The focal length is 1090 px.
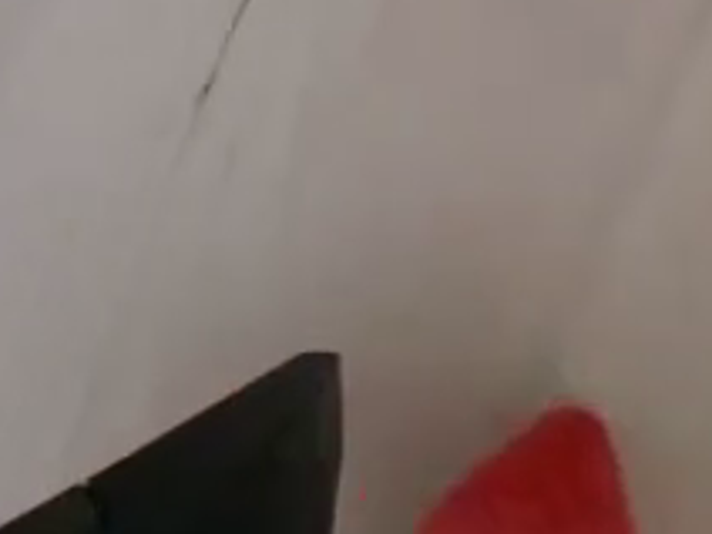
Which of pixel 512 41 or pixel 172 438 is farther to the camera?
pixel 512 41

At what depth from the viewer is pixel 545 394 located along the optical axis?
16.2 centimetres

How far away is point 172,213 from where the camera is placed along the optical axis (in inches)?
6.51

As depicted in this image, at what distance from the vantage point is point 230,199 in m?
0.165

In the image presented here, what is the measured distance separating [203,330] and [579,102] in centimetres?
6.6

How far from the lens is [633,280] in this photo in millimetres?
161

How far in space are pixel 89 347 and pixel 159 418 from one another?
0.048 ft

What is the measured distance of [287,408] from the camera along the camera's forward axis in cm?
9.1

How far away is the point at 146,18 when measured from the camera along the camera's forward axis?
166 millimetres

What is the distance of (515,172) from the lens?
0.532 ft

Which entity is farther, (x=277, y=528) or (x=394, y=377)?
(x=394, y=377)

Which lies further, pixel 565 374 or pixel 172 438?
pixel 565 374

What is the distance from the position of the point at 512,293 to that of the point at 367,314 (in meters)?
0.022

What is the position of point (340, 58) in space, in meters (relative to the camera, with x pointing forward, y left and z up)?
(0.164, 0.002, 0.031)

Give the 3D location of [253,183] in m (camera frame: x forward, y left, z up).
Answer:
(0.165, 0.015, 0.013)

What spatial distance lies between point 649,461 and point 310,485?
0.272 feet

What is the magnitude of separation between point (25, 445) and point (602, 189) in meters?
0.093

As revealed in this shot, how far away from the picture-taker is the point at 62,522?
73mm

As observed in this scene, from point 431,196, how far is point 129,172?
0.045 metres

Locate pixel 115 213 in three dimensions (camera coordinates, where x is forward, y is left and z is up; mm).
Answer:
(166, 35, 8)

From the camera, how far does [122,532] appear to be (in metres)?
0.071
